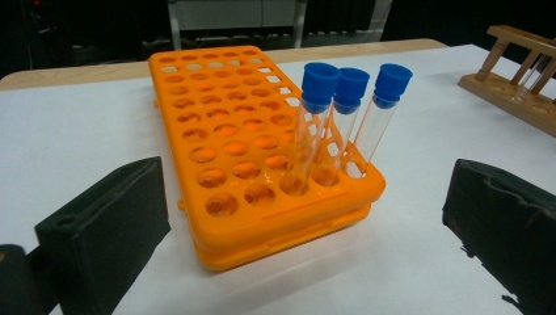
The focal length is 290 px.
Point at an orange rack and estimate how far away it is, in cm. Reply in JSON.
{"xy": [226, 103], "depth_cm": 23.9}
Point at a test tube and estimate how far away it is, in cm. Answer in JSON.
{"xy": [321, 75], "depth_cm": 12.5}
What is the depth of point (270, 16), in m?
1.728
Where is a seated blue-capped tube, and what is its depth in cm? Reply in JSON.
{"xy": [354, 76], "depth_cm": 13.9}
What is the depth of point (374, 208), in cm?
23.1
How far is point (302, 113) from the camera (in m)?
0.140
